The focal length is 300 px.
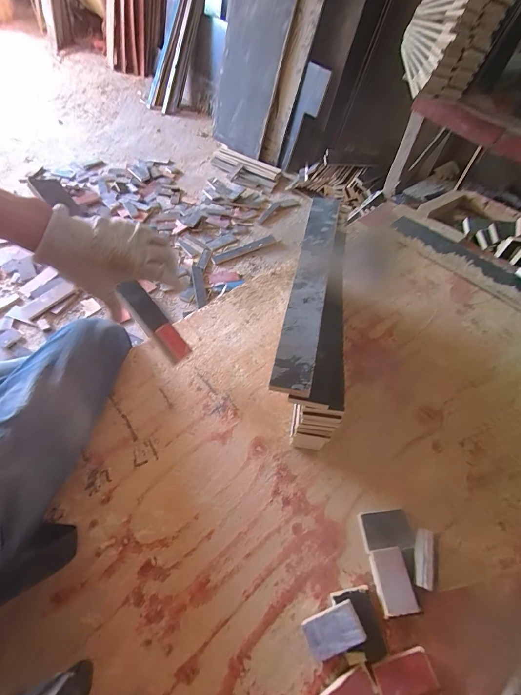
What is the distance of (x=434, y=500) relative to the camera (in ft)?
1.45

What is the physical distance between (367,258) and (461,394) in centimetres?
39.2

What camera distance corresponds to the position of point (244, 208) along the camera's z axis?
2.04 m

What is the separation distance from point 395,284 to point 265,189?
69.62 inches

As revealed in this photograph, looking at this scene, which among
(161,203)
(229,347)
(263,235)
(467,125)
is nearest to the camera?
(229,347)

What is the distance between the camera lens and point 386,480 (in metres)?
0.45

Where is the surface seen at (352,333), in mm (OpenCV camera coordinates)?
(187, -28, 615)

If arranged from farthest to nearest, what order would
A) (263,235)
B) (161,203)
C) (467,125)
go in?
1. (161,203)
2. (263,235)
3. (467,125)

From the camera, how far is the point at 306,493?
45.1 cm

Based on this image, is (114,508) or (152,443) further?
(152,443)

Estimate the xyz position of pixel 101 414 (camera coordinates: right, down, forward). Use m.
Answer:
(-0.274, 0.115, 0.524)

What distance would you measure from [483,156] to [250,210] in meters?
1.27

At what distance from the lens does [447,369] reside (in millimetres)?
559

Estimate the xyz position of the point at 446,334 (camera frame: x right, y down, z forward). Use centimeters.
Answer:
(37.1, -2.7, 60.7)

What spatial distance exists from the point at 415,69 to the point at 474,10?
0.72 metres

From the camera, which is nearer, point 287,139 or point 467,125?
point 467,125

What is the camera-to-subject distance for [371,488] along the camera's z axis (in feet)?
1.46

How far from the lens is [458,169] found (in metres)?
1.73

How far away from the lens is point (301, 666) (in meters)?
0.35

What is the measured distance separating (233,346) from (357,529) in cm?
36.4

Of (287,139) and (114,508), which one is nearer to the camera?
(114,508)

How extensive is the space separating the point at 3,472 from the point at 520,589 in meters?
0.66

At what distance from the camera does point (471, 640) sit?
35.6 centimetres
